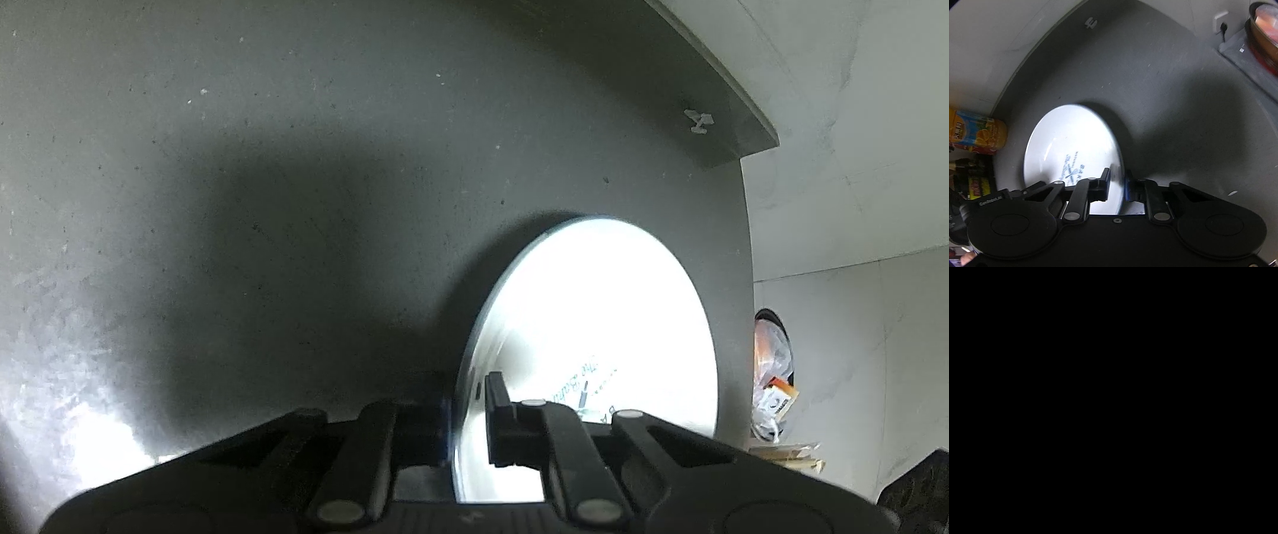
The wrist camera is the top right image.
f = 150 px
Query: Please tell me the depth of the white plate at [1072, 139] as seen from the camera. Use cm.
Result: About 18.5 centimetres
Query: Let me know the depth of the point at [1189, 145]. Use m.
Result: About 0.148 metres
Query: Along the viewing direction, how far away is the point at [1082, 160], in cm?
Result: About 17.7 centimetres
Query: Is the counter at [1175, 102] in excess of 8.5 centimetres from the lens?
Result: Yes
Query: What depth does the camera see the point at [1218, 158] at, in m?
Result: About 0.133 metres
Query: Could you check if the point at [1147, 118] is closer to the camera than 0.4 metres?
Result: Yes
